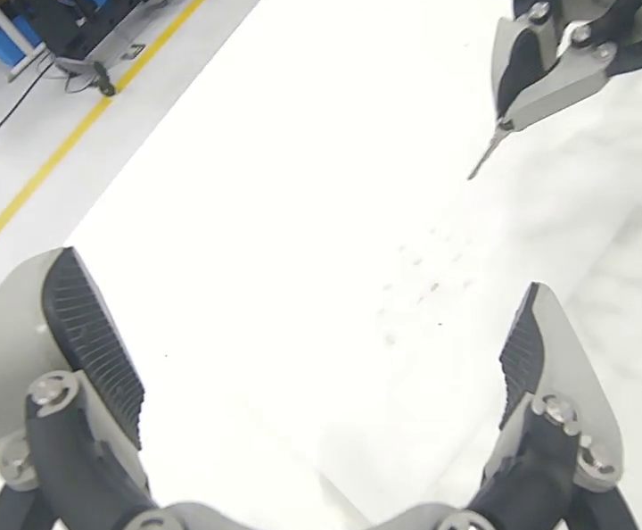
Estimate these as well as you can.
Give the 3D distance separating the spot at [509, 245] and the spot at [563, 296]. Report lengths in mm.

The distance is about 52 mm.

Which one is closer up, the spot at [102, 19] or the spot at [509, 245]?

The closer one is the spot at [509, 245].

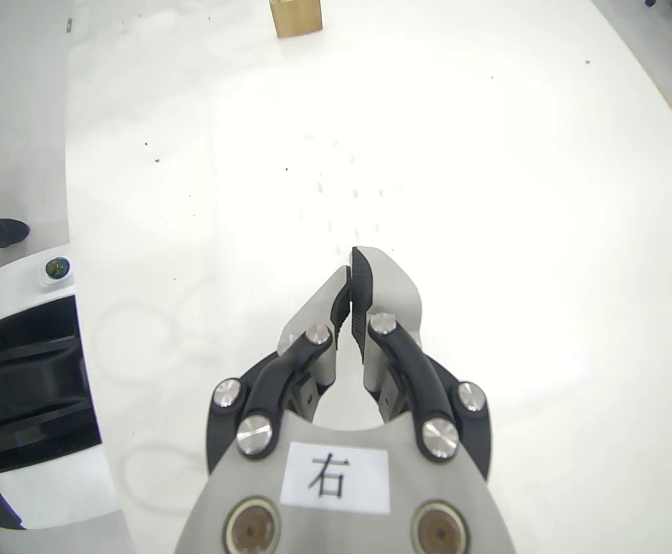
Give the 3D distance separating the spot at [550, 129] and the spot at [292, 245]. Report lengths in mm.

The distance is about 236 mm.

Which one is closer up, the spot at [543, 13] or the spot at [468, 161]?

The closer one is the spot at [468, 161].

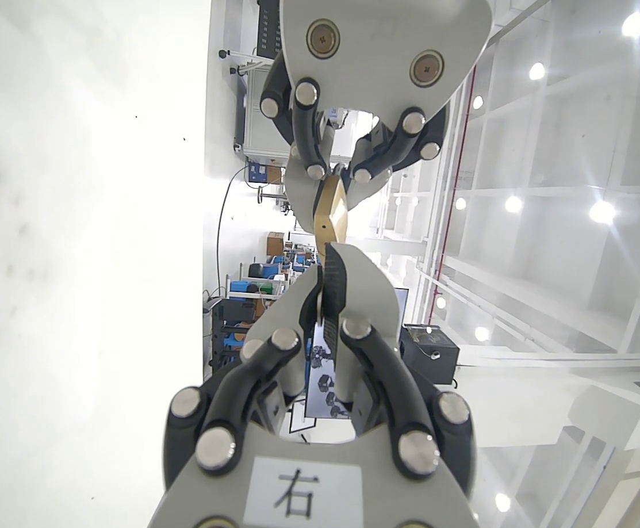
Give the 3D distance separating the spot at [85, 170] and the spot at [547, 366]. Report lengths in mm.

The distance is about 5179 mm.

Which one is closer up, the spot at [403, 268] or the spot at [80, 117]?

The closer one is the spot at [80, 117].

